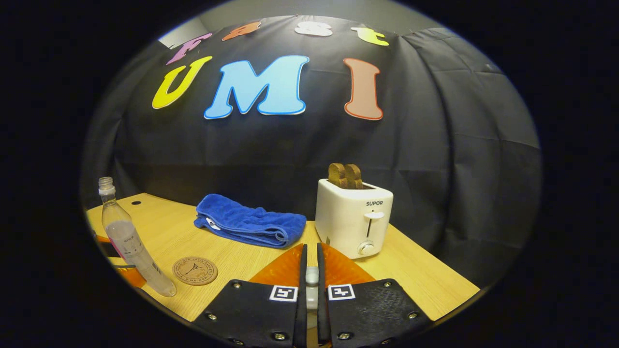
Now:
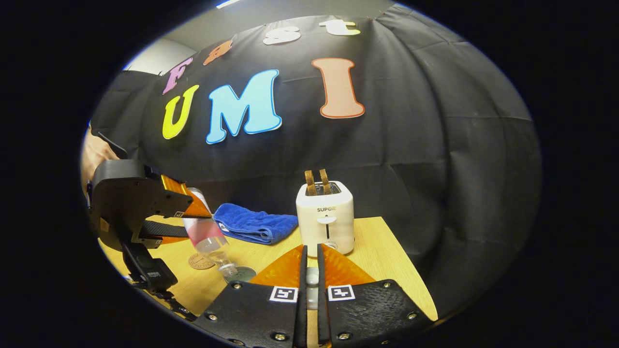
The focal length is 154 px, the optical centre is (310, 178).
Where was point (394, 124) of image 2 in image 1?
[407, 133]
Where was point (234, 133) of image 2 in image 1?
[243, 111]
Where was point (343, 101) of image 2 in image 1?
[366, 102]
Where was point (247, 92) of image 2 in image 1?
[269, 71]
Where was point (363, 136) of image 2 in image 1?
[379, 139]
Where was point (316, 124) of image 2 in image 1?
[337, 120]
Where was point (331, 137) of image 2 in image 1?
[349, 135]
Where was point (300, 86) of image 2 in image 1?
[328, 78]
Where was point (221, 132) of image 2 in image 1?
[226, 107]
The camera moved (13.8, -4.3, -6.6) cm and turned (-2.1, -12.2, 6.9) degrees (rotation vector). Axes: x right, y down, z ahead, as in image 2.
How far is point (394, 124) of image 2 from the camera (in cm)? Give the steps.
Match in image 1: (407, 133)
Lens distortion: too large to triangulate
Estimated depth ≈ 45.0 cm
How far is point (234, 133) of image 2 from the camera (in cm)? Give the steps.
Match in image 1: (243, 111)
Lens distortion: too large to triangulate
Estimated depth ≈ 51.6 cm
